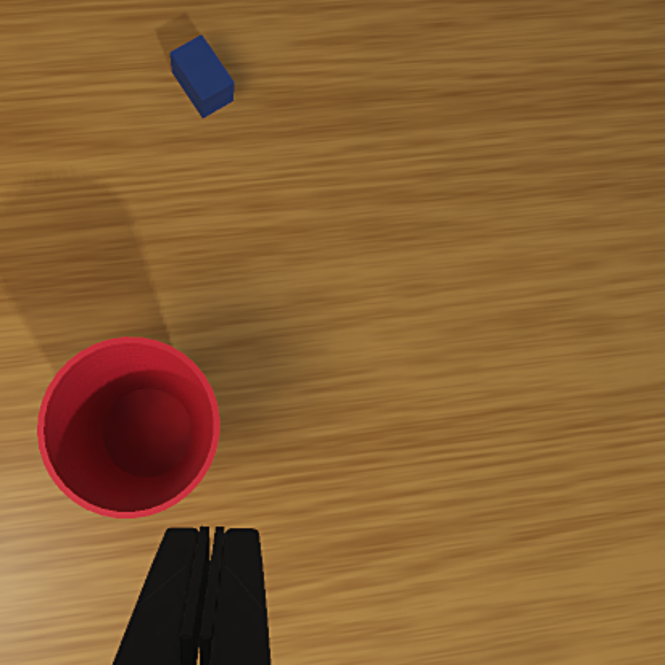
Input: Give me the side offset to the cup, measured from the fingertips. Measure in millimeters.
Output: Left by 77 mm.
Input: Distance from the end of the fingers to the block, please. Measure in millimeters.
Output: 397 mm.
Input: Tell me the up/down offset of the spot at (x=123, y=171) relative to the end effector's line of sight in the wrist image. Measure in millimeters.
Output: Up by 55 mm.
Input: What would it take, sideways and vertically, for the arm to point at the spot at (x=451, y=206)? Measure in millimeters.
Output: Right by 132 mm and up by 31 mm.
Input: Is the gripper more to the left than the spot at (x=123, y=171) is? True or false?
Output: False.
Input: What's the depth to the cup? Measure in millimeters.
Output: 463 mm.
